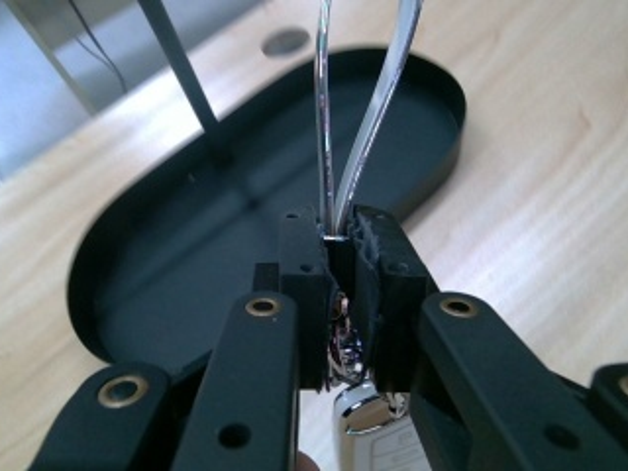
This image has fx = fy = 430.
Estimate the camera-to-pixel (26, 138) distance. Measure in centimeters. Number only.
166.2

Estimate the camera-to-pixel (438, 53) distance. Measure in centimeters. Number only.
36.5

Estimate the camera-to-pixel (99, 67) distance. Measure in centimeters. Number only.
174.3

